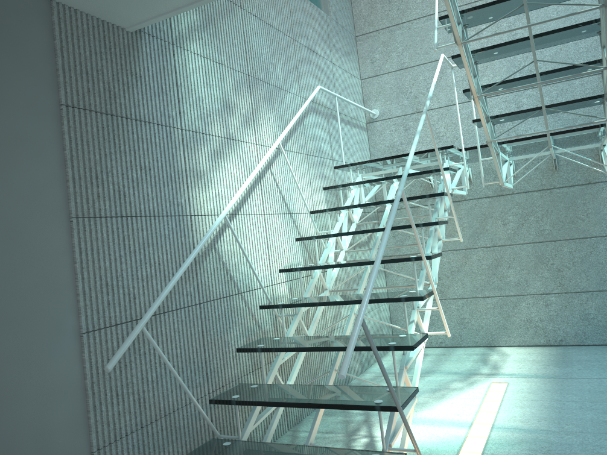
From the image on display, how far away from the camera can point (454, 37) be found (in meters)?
2.55

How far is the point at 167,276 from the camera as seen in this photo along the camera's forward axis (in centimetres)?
227

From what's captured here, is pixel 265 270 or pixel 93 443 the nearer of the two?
pixel 93 443

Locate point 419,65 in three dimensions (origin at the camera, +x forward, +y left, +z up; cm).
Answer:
(457, -100, 140)

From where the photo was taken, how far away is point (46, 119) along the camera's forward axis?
6.00 feet

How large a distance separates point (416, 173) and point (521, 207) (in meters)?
1.44

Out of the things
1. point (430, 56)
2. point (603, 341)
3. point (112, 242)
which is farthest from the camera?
point (430, 56)

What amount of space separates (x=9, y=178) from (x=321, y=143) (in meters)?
2.47

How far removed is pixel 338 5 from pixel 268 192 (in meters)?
2.27

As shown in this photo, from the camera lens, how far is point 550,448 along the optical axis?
94.5 inches

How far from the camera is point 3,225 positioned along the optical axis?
166 centimetres

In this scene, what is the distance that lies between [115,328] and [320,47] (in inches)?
111

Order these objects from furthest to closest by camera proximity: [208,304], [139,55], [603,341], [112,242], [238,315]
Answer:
[603,341] → [238,315] → [208,304] → [139,55] → [112,242]

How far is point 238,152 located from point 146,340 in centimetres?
116

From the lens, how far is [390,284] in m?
4.75

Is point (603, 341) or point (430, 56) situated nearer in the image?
point (603, 341)

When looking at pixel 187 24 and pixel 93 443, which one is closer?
pixel 93 443

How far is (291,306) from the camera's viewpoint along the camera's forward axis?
8.54ft

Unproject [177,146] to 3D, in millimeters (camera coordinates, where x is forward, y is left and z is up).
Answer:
(2418, 572, 370)

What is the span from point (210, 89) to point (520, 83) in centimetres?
176

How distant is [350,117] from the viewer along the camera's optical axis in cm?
447

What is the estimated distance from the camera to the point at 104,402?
1.91 m

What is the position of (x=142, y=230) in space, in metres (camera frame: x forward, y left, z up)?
(2.17, 0.65, -0.01)
